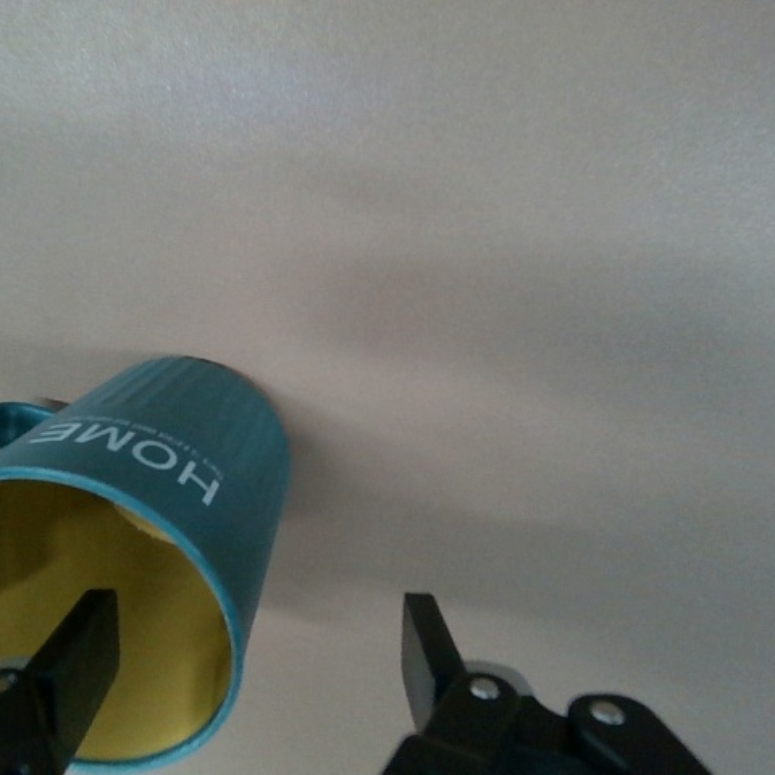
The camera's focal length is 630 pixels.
what correction lines the end effector up with the cup at (167, 459)? horizontal and vertical
A: 2.1 cm to the left / 4.6 cm up
B: 2.1 cm to the right / 4.6 cm up
C: 2.1 cm to the left / 4.6 cm down
D: 2.1 cm to the right / 4.6 cm down
=> A: 2.1 cm to the left / 4.6 cm up
Find the distance between the cup at (167, 459) and the camera.
A: 14.1 cm
B: 21.6 cm
=> A: 14.1 cm
